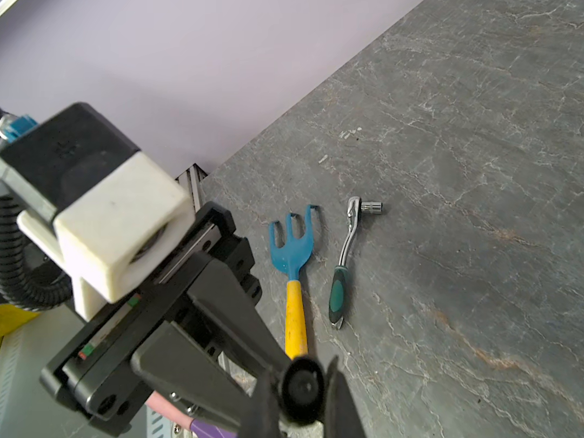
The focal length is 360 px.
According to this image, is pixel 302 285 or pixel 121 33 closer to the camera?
pixel 302 285

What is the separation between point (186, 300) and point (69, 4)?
551mm

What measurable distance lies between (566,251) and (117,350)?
1.181ft

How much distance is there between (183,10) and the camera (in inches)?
21.80

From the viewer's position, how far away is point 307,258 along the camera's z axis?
458mm

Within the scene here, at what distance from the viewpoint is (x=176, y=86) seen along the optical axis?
0.63 m

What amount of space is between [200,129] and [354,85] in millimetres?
300

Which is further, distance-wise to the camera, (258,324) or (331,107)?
(331,107)

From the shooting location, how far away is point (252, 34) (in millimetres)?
604

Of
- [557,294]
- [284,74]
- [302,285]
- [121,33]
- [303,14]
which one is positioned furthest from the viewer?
[284,74]

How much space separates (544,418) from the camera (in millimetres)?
285

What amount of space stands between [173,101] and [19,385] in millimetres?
550

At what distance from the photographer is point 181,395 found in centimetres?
15.1

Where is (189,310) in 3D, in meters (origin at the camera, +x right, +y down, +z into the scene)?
(-0.046, 0.038, 0.167)

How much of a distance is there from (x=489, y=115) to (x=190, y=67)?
0.47 metres

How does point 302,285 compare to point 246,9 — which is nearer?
point 302,285

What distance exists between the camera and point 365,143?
0.52 m

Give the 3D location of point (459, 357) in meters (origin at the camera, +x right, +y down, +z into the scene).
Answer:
(0.150, 0.114, 0.334)

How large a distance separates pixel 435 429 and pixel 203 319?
253mm

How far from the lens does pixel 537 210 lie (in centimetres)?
35.2

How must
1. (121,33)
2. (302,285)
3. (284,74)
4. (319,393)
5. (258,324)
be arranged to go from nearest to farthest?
(319,393)
(258,324)
(302,285)
(121,33)
(284,74)

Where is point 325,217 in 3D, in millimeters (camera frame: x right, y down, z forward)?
(46, -4, 493)

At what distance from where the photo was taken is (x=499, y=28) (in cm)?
48.5
